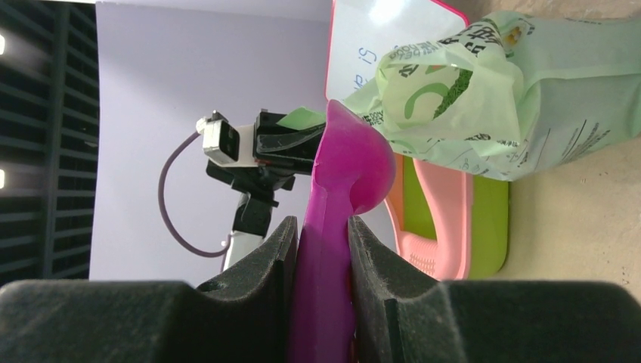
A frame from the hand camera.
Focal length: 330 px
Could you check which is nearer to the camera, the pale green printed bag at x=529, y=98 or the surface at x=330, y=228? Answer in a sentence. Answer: Of the pale green printed bag at x=529, y=98 and the surface at x=330, y=228, the one in front from the camera's view is the surface at x=330, y=228.
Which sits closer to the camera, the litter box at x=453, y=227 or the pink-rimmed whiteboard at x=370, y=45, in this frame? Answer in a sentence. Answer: Comparing the litter box at x=453, y=227 with the pink-rimmed whiteboard at x=370, y=45, the nearer to the camera is the litter box.
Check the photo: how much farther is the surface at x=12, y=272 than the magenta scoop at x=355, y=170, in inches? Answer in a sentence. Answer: Compared with the magenta scoop at x=355, y=170, the surface at x=12, y=272 is farther from the lens by 72.5 inches.
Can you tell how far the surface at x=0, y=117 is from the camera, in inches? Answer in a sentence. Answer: The depth of the surface at x=0, y=117 is 76.5 inches.
